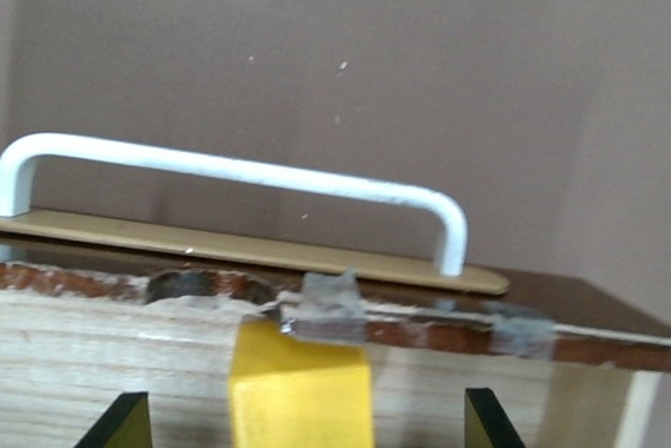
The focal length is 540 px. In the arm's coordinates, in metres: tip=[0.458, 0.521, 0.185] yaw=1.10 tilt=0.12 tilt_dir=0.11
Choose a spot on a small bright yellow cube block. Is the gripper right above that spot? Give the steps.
Small bright yellow cube block: pixel (301, 409)
Going straight down, the gripper lands at: (307, 375)
Offset right in the picture ≈ -0.003 m
Offset up in the picture ≈ -0.013 m
Picture right, in the arm's axes = (cos(yaw), sin(yaw)) = (cos(1.10), sin(1.10)) = (0.454, 0.891)
Picture up, in the arm's axes = (-sin(yaw), cos(yaw)) = (-0.891, 0.454)
Move = offset right × picture right + offset up × picture up = -0.003 × (0.454, 0.891) + (-0.013) × (-0.891, 0.454) = (0.010, -0.009) m
Goal = tip + move = (0.458, 0.521) + (0.010, -0.009) = (0.468, 0.512) m
Distance to move = √(0.010² + (-0.009)²) = 0.013 m
Lined up (within 0.02 m)? 0.013 < 0.02, so yes
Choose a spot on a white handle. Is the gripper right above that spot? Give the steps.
White handle: pixel (15, 168)
Going straight down, the gripper lands at: (307, 375)
Offset right in the picture ≈ -0.095 m
Offset up in the picture ≈ 0.067 m
Picture right, in the arm's axes = (cos(yaw), sin(yaw)) = (cos(1.10), sin(1.10)) = (0.454, 0.891)
Picture up, in the arm's axes = (-sin(yaw), cos(yaw)) = (-0.891, 0.454)
Move = offset right × picture right + offset up × picture up = -0.095 × (0.454, 0.891) + 0.067 × (-0.891, 0.454) = (-0.103, -0.054) m
Goal = tip + move = (0.458, 0.521) + (-0.103, -0.054) = (0.355, 0.467) m
Distance to move = √((-0.103)² + (-0.054)²) = 0.116 m
Lined up (within 0.02 m)? 0.116 ≥ 0.02, so no
